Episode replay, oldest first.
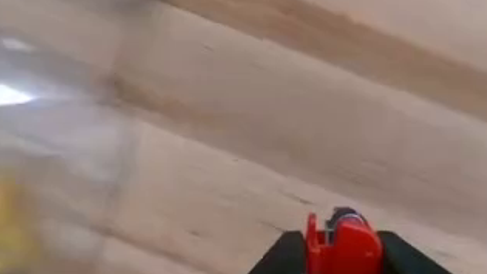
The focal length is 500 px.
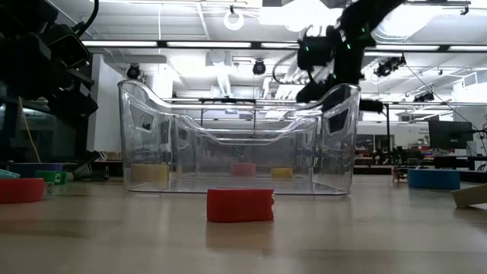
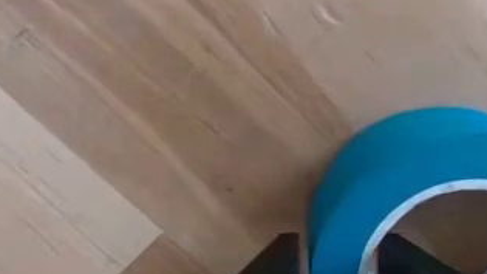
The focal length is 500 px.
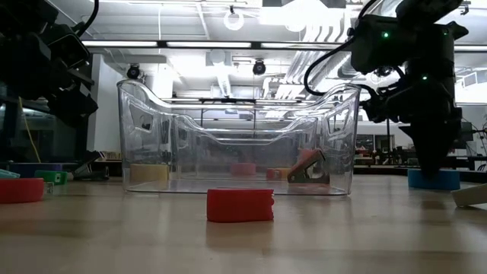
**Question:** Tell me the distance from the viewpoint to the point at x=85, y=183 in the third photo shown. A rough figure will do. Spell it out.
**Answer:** Twelve centimetres.

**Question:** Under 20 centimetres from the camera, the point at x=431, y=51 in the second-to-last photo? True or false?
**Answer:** True.

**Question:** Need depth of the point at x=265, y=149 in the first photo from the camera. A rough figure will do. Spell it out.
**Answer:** Eighteen centimetres.

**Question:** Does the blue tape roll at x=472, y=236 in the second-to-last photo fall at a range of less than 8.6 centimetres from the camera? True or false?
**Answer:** False.

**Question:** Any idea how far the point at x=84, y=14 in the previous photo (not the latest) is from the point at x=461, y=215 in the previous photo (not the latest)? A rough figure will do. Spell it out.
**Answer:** Nine centimetres.

